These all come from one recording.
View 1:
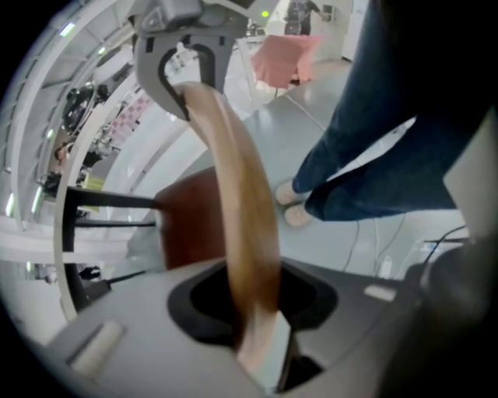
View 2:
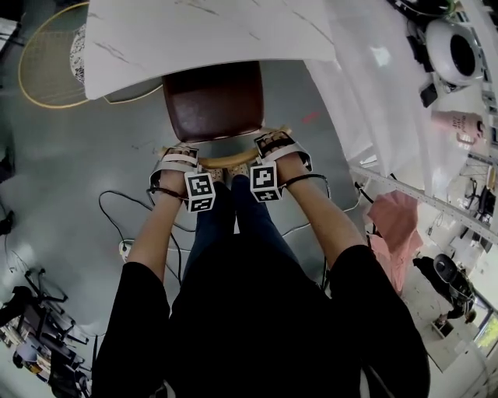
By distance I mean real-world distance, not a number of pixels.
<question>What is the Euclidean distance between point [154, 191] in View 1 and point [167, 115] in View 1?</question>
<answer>about 84.5 centimetres</answer>
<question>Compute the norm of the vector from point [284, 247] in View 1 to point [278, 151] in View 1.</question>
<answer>about 66.3 centimetres</answer>
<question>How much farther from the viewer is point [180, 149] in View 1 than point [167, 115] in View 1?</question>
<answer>about 49.9 centimetres</answer>
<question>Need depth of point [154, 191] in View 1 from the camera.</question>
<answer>about 111.5 centimetres</answer>
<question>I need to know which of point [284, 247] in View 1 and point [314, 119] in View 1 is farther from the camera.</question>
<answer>point [314, 119] in View 1</answer>
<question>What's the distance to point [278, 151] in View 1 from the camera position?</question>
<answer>about 80.5 centimetres</answer>
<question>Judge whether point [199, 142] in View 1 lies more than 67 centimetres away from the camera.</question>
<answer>yes</answer>
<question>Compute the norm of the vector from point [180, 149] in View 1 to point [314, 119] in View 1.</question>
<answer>about 138.1 centimetres</answer>
